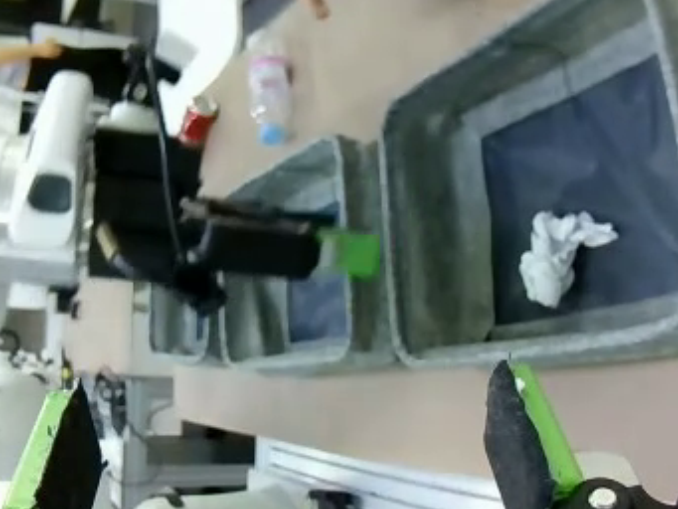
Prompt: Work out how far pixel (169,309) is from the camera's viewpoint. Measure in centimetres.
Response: 121.6 cm

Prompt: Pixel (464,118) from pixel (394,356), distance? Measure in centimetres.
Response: 22.9 cm

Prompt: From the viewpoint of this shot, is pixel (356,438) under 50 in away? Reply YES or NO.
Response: YES

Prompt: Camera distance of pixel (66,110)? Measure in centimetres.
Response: 35.4 cm

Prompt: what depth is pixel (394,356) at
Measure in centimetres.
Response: 68.2 cm

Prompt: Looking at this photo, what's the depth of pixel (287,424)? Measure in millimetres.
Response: 899 mm

